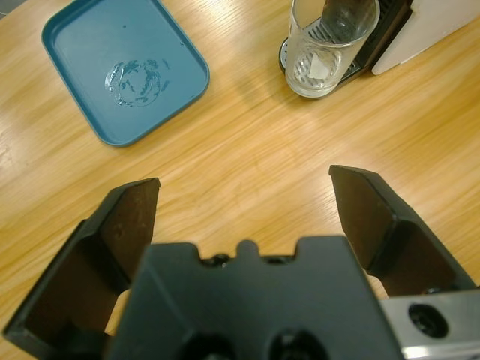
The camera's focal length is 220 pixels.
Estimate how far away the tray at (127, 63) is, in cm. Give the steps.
True size ≈ 17.1 cm
Edge pixels: (71, 93), (176, 23)
Apparent size = √((176 − 71)² + (93 − 23)²) = 126 px
Distance = focal length × true size ÷ apparent size = 220 × 17.1 ÷ 126 = 29.9 cm
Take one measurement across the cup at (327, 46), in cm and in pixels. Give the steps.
True size ≈ 6.2 cm
Edge pixels: (288, 43), (358, 50)
Apparent size = √((358 − 288)² + (50 − 43)²) = 70 px
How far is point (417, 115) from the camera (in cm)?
27.6
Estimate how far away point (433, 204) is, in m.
0.264
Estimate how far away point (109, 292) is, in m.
0.081
